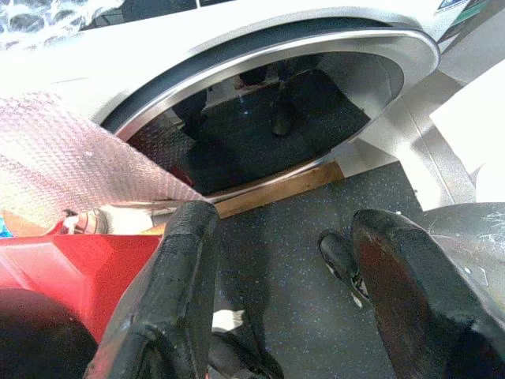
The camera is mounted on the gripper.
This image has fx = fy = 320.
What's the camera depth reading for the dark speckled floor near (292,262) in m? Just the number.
0.721
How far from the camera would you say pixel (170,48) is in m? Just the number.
0.233
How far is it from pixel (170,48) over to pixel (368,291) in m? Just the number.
0.214
